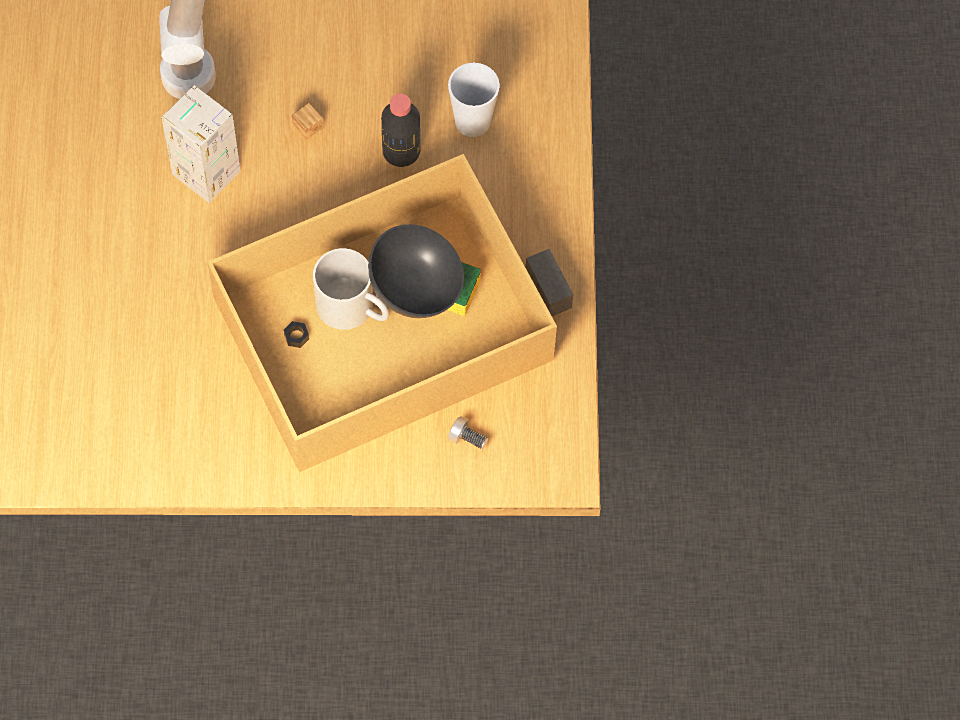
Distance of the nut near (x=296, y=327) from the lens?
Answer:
389 centimetres
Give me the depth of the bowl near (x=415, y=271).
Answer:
388 centimetres
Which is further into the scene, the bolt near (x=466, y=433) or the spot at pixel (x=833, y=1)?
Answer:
the spot at pixel (x=833, y=1)
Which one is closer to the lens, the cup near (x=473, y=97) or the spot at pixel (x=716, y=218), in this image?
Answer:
the cup near (x=473, y=97)
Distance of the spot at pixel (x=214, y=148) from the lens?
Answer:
387 centimetres
